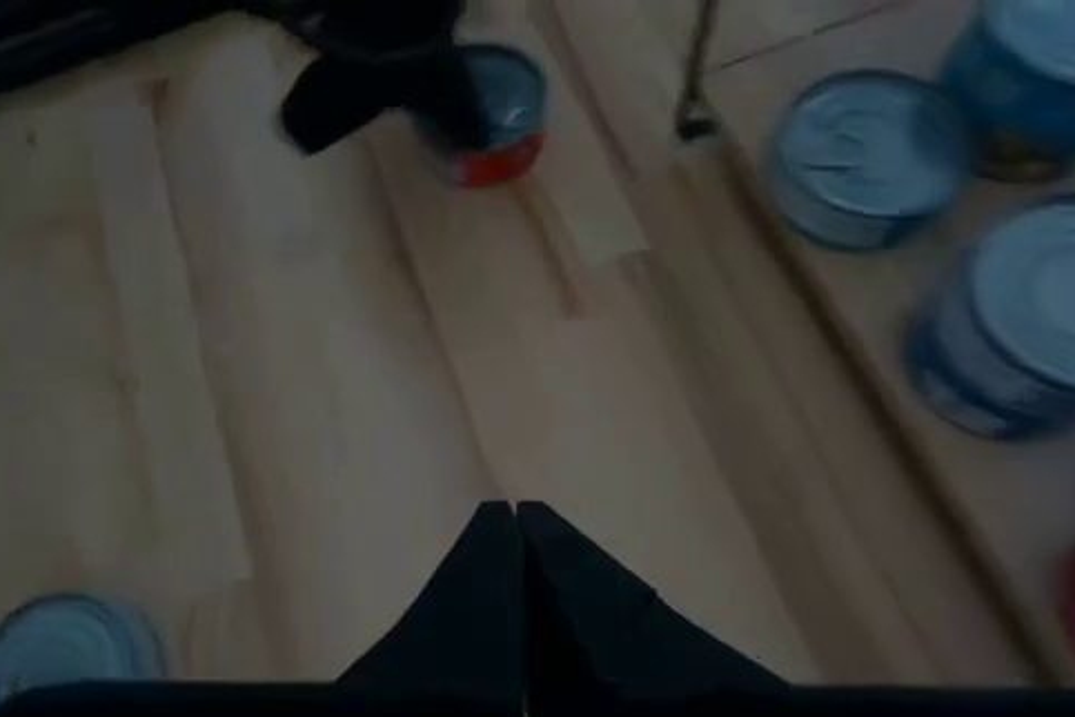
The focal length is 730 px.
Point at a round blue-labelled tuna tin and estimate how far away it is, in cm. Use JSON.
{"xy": [1027, 344], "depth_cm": 27.5}
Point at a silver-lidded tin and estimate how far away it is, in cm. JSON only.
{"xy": [72, 637], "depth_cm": 35.9}
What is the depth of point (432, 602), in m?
0.071
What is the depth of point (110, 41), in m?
0.540
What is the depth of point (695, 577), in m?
0.360
